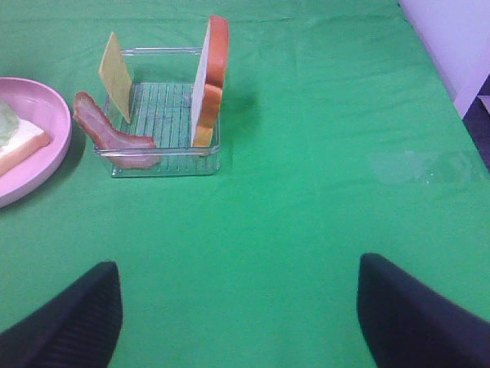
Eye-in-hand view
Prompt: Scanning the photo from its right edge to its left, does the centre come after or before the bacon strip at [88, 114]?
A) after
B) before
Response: B) before

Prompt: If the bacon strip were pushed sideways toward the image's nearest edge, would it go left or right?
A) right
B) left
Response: B) left

